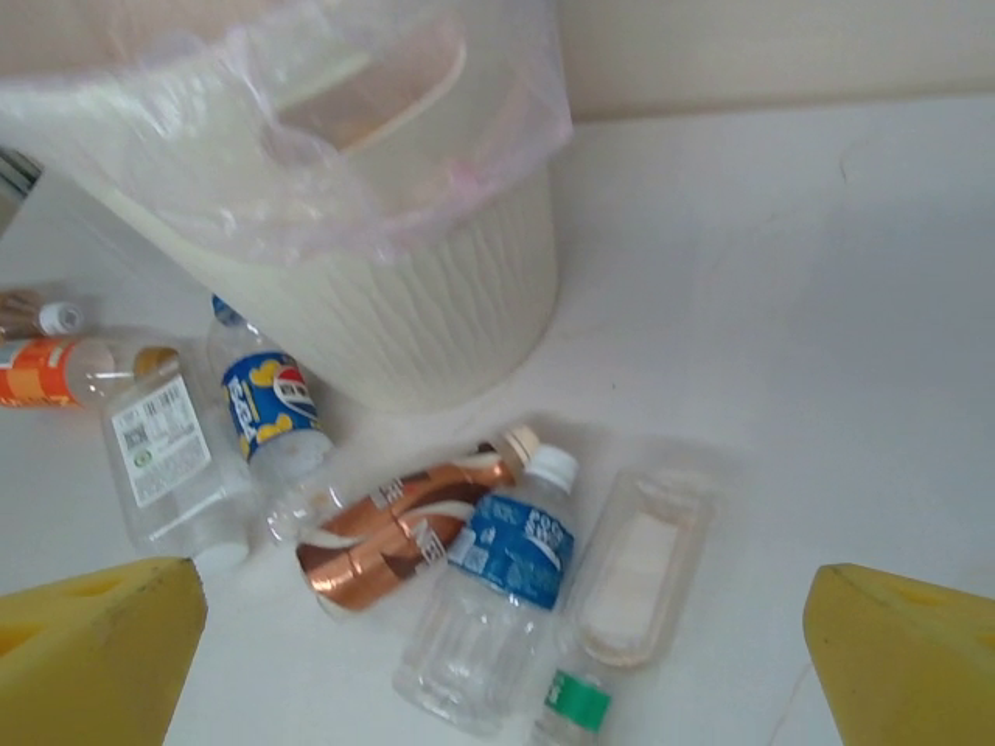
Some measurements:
> After a 100 millimeters push forward along its pointing axis, is the end effector still shy of the Pepsi bottle at x=268, y=407? True or false?
true
> What offset, measured in the gripper's frame, separates the fingertips from the flattened green-label bottle at x=577, y=703? Roughly is fine. Answer in a sentence.
The fingertips need to go 39 millimeters right, 210 millimeters down and 127 millimeters forward.
> how far forward must the claw go to be level with the blue-label bottle at x=506, y=575
Roughly is fine. Tell me briefly.
Still 174 millimeters.
> To center the gripper on the Pepsi bottle at x=268, y=407, go left or right? Answer in a sentence.
The answer is left.
> For this image, determine the depth of the copper bottle at x=397, y=529. Roughly is fine. Tell me briefly.
Roughly 356 millimeters from the viewpoint.
> Which direction and how far sideways to align the fingertips with the blue-label bottle at x=506, y=575? Roughly is fine. Tell me briefly.
Roughly 3 millimeters right for the blue-label bottle at x=506, y=575.
> Does the copper bottle at x=397, y=529 lie left or right of the jaws? Tell me briefly.
My answer: left.
